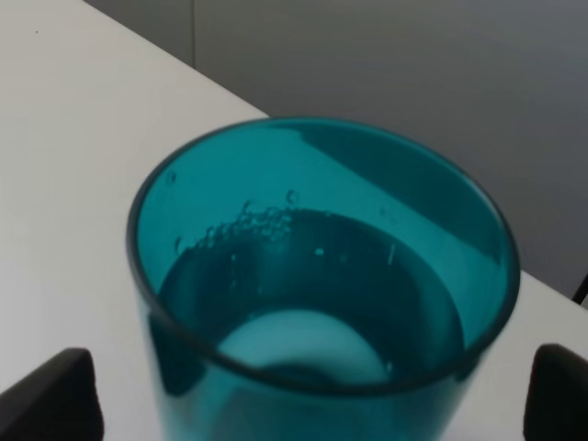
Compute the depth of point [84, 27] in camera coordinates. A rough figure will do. 37 centimetres
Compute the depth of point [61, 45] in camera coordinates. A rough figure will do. 35 centimetres
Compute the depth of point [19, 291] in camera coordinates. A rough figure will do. 22 centimetres
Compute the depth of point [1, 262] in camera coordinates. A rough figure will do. 23 centimetres
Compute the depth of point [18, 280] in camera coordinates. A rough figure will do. 23 centimetres
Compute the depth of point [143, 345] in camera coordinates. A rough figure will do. 21 centimetres
